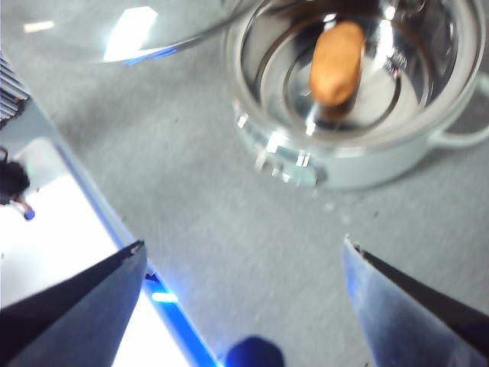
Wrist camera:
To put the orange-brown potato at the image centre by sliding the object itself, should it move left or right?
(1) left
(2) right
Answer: (1)
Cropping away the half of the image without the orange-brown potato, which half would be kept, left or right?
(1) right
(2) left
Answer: (1)
